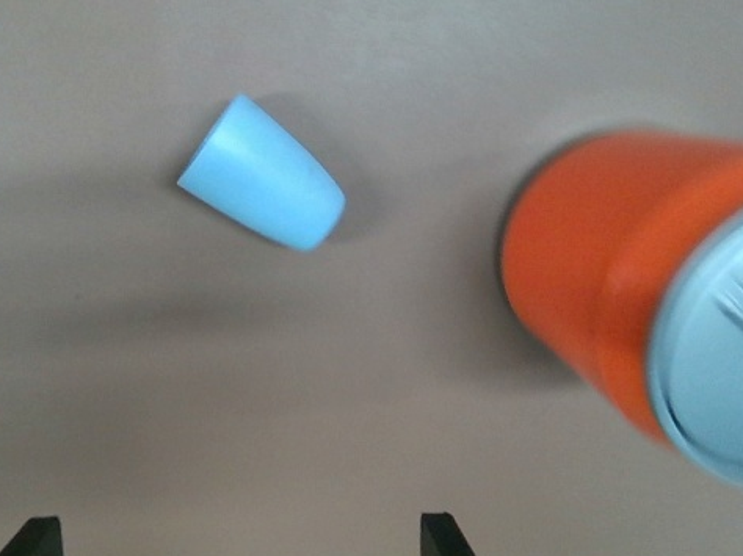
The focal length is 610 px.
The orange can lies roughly 26 centimeters from the fingertips.
